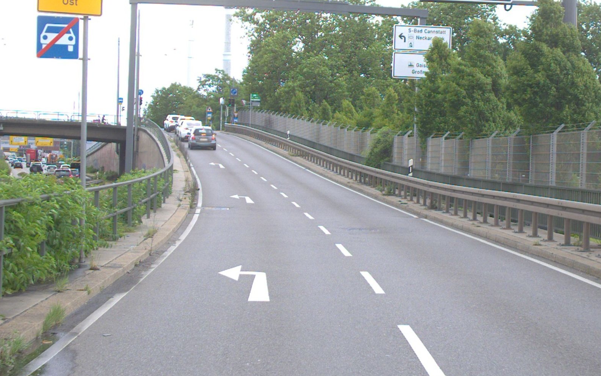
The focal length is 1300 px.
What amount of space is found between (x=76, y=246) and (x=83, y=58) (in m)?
2.98

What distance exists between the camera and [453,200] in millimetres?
37790

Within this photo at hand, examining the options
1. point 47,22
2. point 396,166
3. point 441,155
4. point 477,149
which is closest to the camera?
point 47,22

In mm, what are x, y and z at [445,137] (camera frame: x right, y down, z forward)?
(5062, -1747, 45262)

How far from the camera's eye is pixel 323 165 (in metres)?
69.0

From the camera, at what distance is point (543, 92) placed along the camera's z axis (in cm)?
2937

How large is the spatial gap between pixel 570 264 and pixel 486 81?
17.3 m

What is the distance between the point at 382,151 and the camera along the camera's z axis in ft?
183

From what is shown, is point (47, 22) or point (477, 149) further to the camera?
point (477, 149)

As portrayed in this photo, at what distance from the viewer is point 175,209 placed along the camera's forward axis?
34.5 meters

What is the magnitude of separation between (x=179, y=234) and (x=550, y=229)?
26.9 feet

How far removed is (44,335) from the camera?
1133 cm

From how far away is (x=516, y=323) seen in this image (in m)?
13.1

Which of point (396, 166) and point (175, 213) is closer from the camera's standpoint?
point (175, 213)

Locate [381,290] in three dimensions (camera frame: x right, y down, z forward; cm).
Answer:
(101, 126, 1617)

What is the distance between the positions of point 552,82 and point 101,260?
546 inches

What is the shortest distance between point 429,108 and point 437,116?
83cm

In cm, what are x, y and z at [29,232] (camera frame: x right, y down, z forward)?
(-295, 48, 1420)

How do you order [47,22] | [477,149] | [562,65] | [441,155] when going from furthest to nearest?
[441,155] > [477,149] > [562,65] > [47,22]

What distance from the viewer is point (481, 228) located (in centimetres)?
2891

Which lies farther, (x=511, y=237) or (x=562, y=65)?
(x=562, y=65)

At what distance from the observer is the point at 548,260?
70.9 ft

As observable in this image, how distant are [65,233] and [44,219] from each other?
4.67 ft
